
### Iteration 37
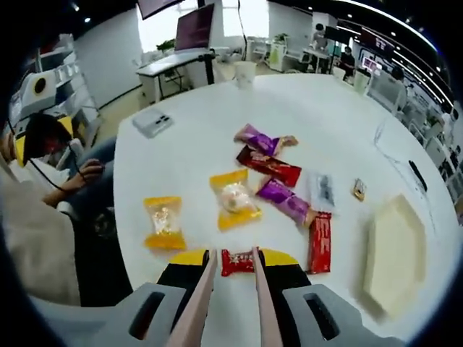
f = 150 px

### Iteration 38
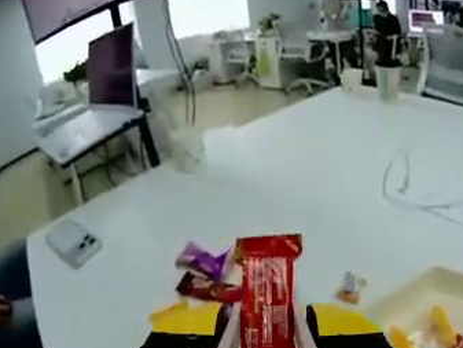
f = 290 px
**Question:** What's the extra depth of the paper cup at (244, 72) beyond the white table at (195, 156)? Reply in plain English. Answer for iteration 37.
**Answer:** The range offset of the paper cup at (244, 72) beyond the white table at (195, 156) is 0.134m.

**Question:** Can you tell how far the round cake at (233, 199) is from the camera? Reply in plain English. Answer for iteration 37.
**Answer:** Relative to the camera, the round cake at (233, 199) sits at a depth of 0.180m.

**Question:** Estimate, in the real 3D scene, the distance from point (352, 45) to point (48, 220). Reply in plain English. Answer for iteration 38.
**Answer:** Point (48, 220) lies at a distance from point (352, 45) of about 4.128m.

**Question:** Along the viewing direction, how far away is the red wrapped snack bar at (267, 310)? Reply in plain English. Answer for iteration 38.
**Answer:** The image puts the red wrapped snack bar at (267, 310) at a depth of 0.121m.

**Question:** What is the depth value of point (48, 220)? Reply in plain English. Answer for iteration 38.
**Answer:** From the lens, point (48, 220) is about 2.042m away.

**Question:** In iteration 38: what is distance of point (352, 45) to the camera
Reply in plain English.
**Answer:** From the lens, point (352, 45) is about 3.535m away.

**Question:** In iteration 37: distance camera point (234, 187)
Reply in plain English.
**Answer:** The camera is separated from point (234, 187) by 0.189m.

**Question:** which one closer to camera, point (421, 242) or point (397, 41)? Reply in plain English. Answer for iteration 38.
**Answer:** Of the two, point (421, 242) and point (397, 41), the one nearest the camera is point (421, 242).

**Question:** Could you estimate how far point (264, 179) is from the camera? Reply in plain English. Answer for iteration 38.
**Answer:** As far as I can tell, point (264, 179) is 0.554m from the camera.

